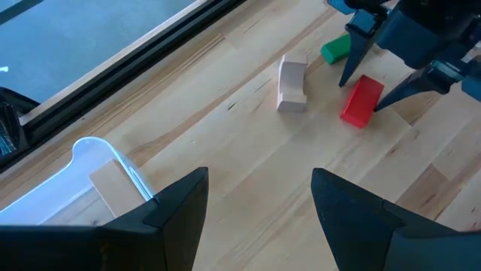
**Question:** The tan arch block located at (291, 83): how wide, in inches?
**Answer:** 1.3 in

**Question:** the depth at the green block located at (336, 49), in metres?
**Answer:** 0.314 m

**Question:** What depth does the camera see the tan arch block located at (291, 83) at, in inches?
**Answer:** 11.9 in

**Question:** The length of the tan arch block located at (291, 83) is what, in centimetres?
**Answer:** 7.2 cm

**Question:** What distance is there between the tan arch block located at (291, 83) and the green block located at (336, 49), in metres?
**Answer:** 0.077 m

